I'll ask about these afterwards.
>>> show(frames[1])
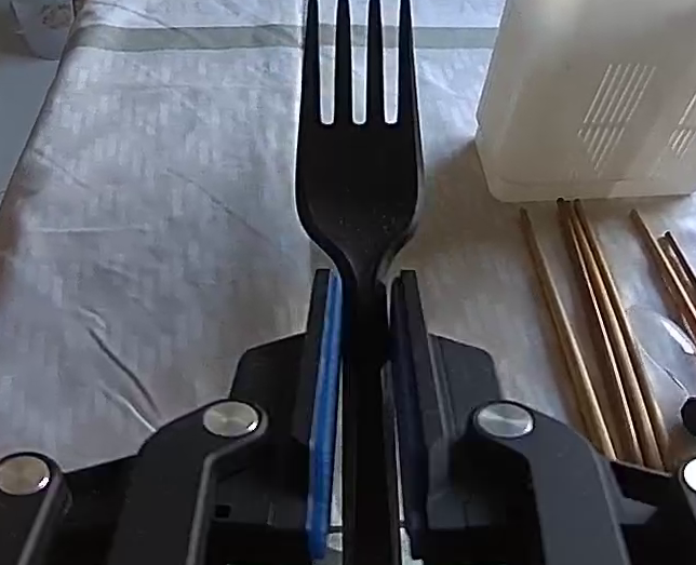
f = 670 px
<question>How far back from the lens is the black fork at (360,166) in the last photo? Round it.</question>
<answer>around 13 cm</answer>
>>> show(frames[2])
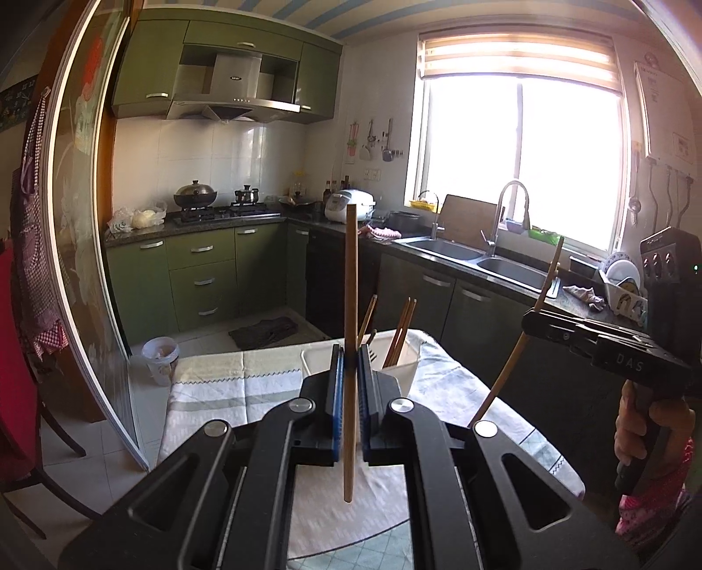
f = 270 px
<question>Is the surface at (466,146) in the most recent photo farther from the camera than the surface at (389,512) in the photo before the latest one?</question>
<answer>yes</answer>
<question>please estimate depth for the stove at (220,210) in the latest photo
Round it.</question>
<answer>around 176 cm</answer>
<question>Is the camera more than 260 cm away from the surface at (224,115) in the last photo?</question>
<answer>no</answer>
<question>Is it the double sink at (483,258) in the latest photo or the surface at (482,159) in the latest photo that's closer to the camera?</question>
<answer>the double sink at (483,258) in the latest photo</answer>
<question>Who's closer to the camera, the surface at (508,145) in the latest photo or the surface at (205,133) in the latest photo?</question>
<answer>the surface at (508,145) in the latest photo</answer>
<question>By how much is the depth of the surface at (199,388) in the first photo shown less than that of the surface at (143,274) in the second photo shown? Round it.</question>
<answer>100 cm</answer>
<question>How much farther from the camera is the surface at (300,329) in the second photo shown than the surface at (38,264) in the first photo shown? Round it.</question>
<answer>163 cm</answer>
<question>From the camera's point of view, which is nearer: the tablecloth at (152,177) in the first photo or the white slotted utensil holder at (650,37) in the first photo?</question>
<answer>the white slotted utensil holder</answer>
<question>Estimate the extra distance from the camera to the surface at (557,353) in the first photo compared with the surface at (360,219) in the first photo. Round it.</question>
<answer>around 15 cm</answer>
